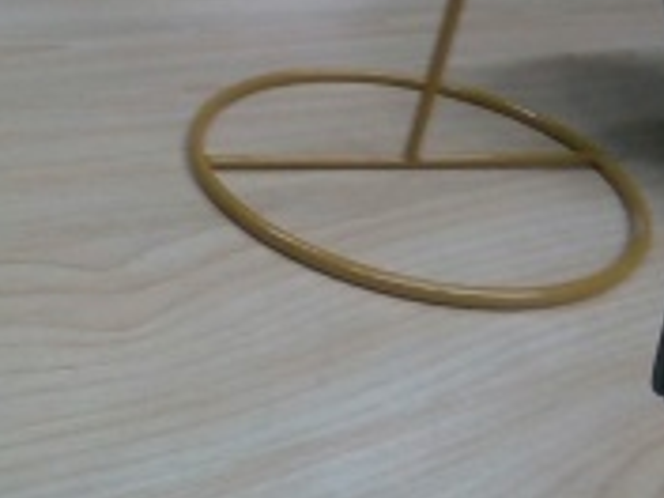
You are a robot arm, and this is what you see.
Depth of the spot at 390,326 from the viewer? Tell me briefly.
In this image, the depth of the spot at 390,326 is roughly 22.7 centimeters.
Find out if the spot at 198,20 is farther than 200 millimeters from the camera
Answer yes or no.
Yes.
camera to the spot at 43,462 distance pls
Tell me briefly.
The spot at 43,462 appears at a camera distance of 16.5 centimeters.
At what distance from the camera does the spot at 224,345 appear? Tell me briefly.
From where the picture was taken, the spot at 224,345 is about 20.7 centimeters away.
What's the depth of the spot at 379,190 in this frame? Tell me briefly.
The depth of the spot at 379,190 is 28.8 centimeters.
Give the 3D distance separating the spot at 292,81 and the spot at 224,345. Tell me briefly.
Between the spot at 292,81 and the spot at 224,345, the distance is 17.3 centimeters.
